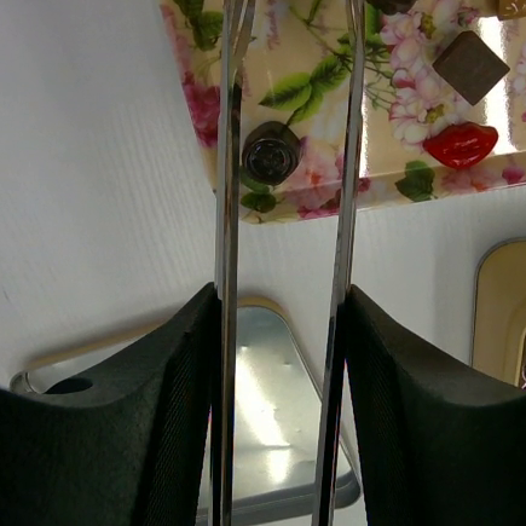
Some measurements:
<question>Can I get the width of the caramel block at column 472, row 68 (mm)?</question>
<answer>Roughly 25 millimetres.</answer>
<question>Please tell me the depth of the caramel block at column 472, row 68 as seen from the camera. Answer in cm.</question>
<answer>It's roughly 19.1 centimetres from the lens.</answer>
